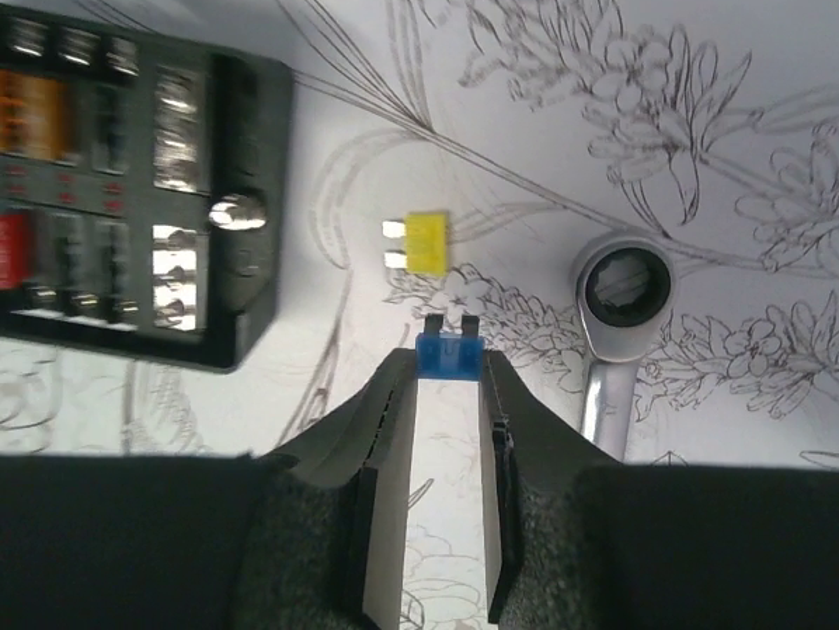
[request] What is the forward (approach-axis) distance from the jaw tips to the yellow fuse near (421, 242)? No need to be exact. Tell me briefly.
[reply] 4 centimeters ahead.
[request] Measure how far the fuse box near (128, 188) is from the gripper's fingertips. No need to be exact. Tell me briefly.
[reply] Around 9 centimeters to the fuse box near (128, 188).
[request] distance from camera to the small blue fuse near (449, 354)? No need to be exact. Tell me briefly.
[reply] Around 14 centimeters.
[request] how much further forward from the gripper tips to the silver wrench near (626, 286)
No need to be exact. Tell me briefly.
[reply] Estimated 3 centimeters.
[request] How much do the fingers need to go left or right to get in line with the silver wrench near (626, 286)? No need to be exact. Tell me briefly.
[reply] Looks like 6 centimeters right.
